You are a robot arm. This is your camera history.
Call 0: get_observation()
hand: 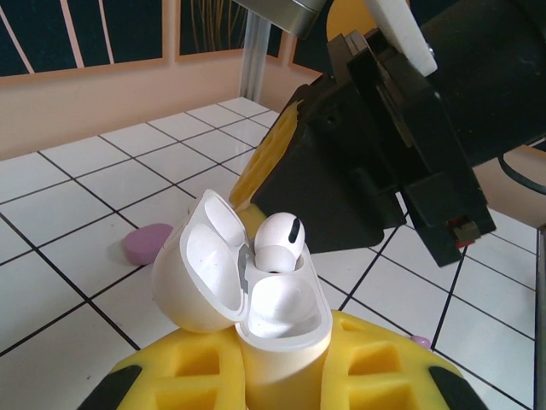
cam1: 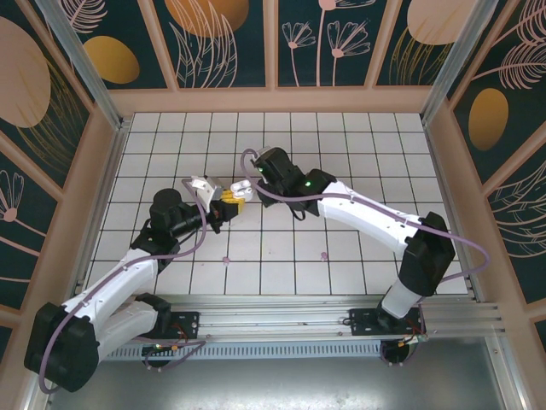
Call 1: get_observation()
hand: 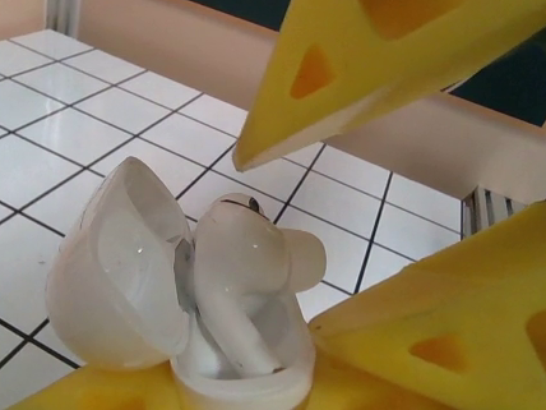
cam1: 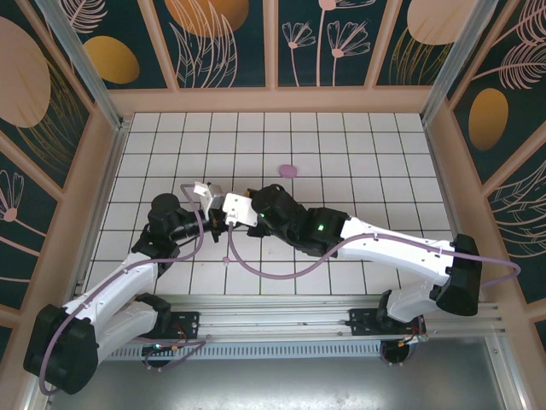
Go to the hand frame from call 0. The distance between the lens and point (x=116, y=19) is 0.537 m.
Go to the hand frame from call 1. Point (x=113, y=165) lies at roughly 0.531 m from the camera.
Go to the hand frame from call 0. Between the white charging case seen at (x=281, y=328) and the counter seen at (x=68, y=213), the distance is 0.434 m.
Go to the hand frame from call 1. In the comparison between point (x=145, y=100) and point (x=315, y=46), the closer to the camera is point (x=315, y=46).
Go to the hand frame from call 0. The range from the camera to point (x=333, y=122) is 0.117 m.
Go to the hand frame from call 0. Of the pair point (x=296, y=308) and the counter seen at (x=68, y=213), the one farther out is the counter seen at (x=68, y=213).
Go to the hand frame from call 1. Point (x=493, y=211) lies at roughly 0.711 m from the camera.
